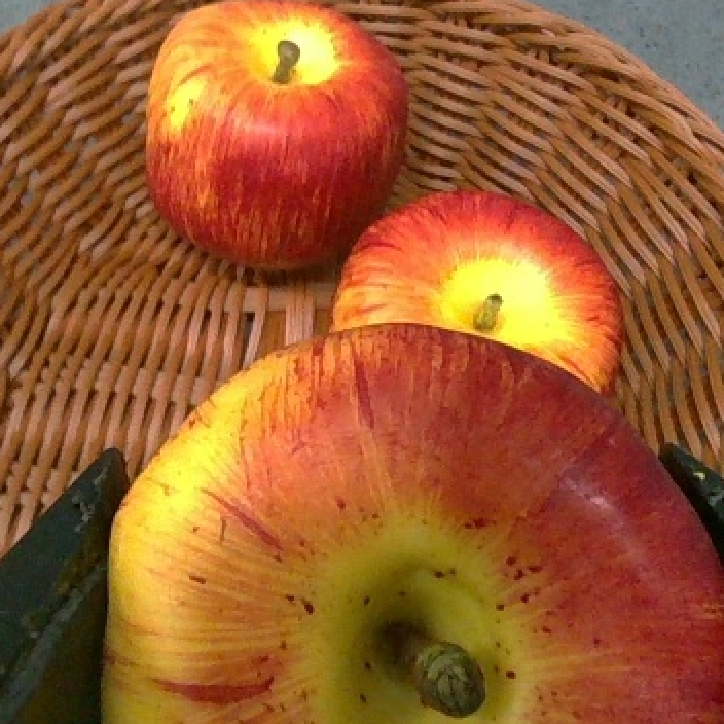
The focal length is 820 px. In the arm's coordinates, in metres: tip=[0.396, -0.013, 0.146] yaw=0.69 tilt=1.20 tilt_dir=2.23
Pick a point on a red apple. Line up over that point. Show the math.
Red apple: at (406, 461)
Going straight down, the gripper lands at: (373, 460)
Gap right in the image ≈ -0.001 m
Gap up in the image ≈ -0.012 m
Image right, in the arm's axes = (cos(yaw), sin(yaw)) = (cos(0.69), sin(0.69)) = (0.771, 0.637)
Image up, in the arm's axes = (-sin(yaw), cos(yaw)) = (-0.637, 0.771)
Move = gap right × image right + gap up × image up = -0.001 × (0.771, 0.637) + (-0.012) × (-0.637, 0.771) = (0.007, -0.010) m
New position = tip + move = (0.396, -0.013) + (0.007, -0.010) = (0.403, -0.023) m
Distance to move = √(0.007² + (-0.010)²) = 0.012 m
Lined up before moving (within 0.02 m)? 0.012 < 0.02, so yes
